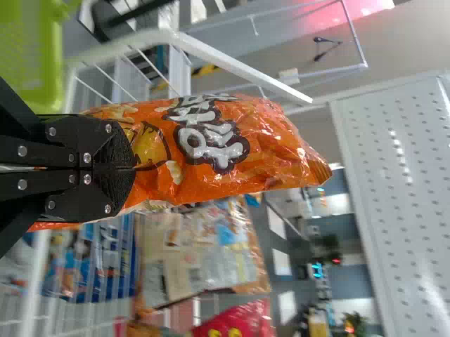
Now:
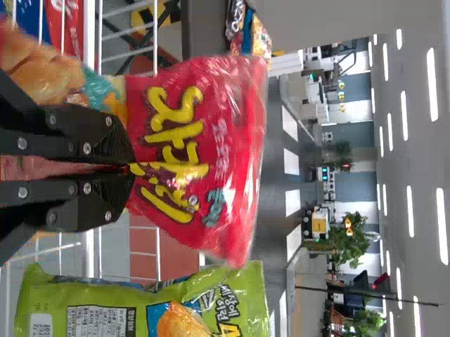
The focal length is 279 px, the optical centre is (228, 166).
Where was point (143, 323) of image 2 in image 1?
out of view
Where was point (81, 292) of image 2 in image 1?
out of view
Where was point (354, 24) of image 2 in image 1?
[324, 155]
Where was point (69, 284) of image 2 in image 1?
out of view
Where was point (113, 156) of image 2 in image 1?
on the gripper
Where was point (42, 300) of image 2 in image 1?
out of view
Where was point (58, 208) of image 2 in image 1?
on the gripper
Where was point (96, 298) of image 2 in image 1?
out of view
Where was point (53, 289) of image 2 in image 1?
out of view
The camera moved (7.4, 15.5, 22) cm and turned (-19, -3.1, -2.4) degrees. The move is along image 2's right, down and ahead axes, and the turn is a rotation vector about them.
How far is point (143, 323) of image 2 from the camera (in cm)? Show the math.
Match in image 1: out of view, so can't triangulate
Estimated depth ~ 21.7 cm
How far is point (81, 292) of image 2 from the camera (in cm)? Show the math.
Match in image 1: out of view, so can't triangulate
Estimated depth ~ 23.6 cm
